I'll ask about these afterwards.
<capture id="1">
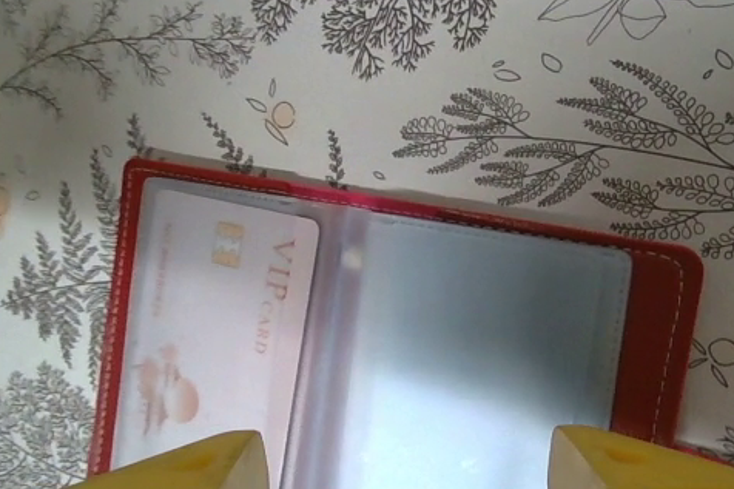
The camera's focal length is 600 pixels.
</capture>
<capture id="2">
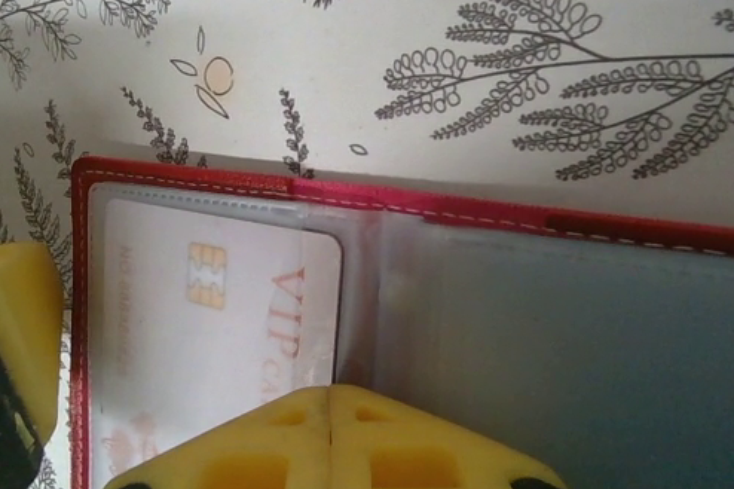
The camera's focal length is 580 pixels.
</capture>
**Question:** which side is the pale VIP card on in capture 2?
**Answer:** left

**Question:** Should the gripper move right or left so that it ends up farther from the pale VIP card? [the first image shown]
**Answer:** right

